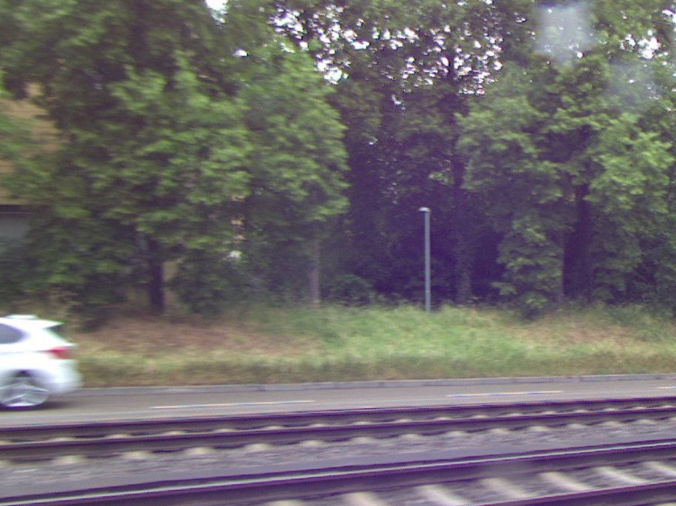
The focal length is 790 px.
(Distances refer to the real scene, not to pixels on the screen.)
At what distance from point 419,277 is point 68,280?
17.2 m

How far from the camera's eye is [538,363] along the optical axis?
71.1 ft

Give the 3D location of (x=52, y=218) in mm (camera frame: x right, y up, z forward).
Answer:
(-6750, 771, 20196)

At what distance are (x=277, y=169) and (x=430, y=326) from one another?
22.1 ft

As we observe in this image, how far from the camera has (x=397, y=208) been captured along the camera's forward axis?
1333 inches

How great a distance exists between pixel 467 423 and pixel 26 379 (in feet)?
25.9

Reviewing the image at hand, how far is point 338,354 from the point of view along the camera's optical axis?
19541 millimetres

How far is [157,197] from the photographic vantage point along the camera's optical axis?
796 inches

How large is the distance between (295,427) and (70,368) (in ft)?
21.0

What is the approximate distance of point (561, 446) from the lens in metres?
8.47

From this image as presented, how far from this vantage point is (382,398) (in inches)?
563

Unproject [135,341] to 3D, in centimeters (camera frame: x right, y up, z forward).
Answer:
(-437, -189, 1797)

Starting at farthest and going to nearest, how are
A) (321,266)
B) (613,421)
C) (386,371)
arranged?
(321,266) > (386,371) > (613,421)

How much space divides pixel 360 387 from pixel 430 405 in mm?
5359

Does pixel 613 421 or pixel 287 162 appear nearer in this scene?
pixel 613 421

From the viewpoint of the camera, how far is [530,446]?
8410 mm

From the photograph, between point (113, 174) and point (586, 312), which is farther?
point (586, 312)

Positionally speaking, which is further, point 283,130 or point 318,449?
point 283,130

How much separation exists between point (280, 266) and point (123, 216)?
12.6 m

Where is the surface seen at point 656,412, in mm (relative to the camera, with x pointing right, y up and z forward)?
(4882, -2341, 11478)

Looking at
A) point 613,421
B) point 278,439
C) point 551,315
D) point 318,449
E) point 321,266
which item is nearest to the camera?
point 318,449

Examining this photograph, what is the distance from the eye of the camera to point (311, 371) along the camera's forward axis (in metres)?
19.2

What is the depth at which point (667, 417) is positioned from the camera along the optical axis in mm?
10752
